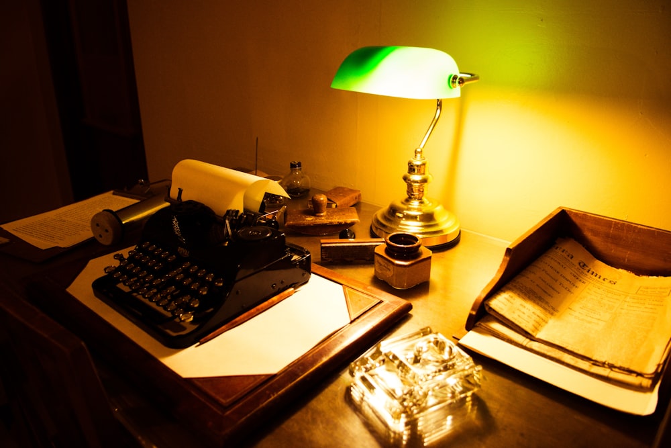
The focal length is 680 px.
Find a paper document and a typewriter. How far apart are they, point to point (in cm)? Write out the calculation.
Paper document: pixel (240, 340), depth ≈ 99.2 cm
Typewriter: pixel (201, 271), depth ≈ 107.4 cm
Difference in the image plane ≈ 12.0 cm
Depth difference = 107.4 - 99.2 = 8.2 cm
Straight-line distance = sqrt(difference in the image plane^2 + depth difference^2) = sqrt(12.0^2 + 8.2^2) = 14.5 cm
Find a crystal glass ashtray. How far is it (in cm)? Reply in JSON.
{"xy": [415, 382], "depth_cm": 89.2}
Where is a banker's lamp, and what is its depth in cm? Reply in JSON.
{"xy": [409, 84], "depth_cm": 112.2}
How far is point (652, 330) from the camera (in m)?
0.97
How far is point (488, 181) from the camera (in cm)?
135.9
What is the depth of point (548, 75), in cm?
121.6
